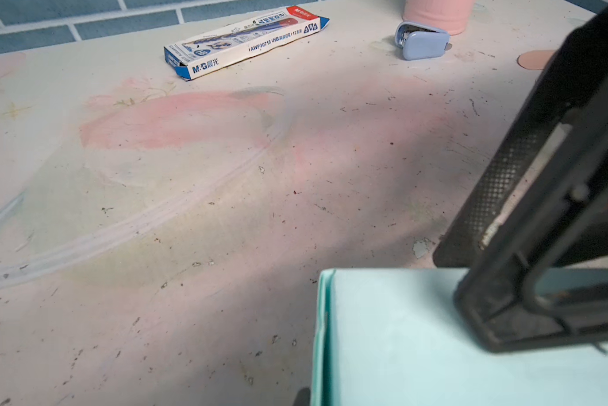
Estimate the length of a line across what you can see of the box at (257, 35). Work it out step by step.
Actual size ≈ 18.6 cm
Edges: (171, 65), (316, 15)
Size in the image = √((316 − 171)² + (65 − 15)²) = 153 px
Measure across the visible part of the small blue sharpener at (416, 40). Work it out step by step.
Actual size ≈ 6.5 cm
Edges: (394, 40), (449, 40)
Size in the image = 449 − 394 = 55 px
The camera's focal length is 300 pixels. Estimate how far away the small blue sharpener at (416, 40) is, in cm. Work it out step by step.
Distance from the camera = focal length × actual size / size in the image = 300 × 6.5 / 55 = 35.5 cm
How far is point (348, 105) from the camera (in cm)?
30.2
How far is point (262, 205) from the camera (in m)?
0.223
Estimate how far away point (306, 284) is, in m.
0.188
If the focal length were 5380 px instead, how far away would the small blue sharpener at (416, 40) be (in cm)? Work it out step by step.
Distance from the camera = focal length × actual size / size in the image = 5380 × 6.5 / 55 = 635.8 cm
